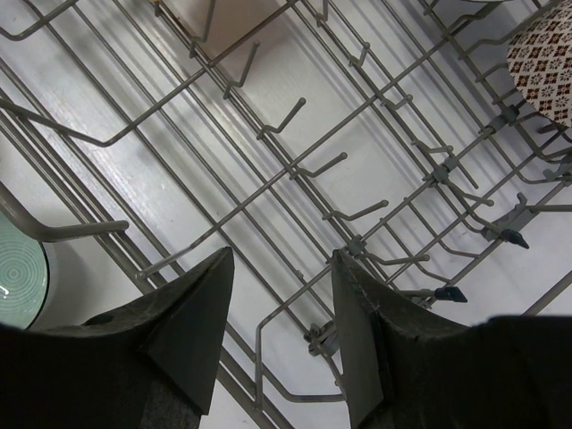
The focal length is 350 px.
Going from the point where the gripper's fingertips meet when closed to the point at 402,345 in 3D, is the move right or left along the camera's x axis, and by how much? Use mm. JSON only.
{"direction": "right", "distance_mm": 21}

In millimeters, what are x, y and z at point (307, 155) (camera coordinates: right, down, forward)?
(14, -53, 327)

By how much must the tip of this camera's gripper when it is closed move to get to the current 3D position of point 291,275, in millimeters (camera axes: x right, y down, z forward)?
(4, 41, 182)

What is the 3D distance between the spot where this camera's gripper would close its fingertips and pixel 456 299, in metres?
0.152

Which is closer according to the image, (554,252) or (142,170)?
(142,170)

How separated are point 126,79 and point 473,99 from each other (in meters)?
0.327

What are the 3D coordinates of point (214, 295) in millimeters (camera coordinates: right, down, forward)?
(-26, 27, 115)

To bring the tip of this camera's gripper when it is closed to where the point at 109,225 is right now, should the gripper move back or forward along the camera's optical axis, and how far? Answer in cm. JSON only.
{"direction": "forward", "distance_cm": 2.2}

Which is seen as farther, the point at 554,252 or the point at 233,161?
the point at 554,252

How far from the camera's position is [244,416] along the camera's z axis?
0.326 m

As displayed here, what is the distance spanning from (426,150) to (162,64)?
0.842ft

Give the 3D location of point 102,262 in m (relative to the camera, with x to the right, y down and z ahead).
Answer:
(-0.172, 0.045, 0.315)

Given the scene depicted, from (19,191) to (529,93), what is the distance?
430 mm

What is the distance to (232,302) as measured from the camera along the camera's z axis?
1.069 feet

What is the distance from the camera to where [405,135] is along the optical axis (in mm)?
340

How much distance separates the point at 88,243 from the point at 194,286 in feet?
0.870

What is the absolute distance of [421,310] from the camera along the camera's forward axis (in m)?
0.083

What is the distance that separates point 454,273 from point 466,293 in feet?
0.082

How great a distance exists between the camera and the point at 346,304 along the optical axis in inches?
4.10

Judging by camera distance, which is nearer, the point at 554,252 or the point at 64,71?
the point at 64,71

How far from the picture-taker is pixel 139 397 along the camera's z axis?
0.214 ft

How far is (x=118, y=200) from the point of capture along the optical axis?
315 mm

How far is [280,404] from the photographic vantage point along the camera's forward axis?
0.328m

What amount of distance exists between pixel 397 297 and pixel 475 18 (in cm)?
32.6

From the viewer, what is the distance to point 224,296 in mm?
132
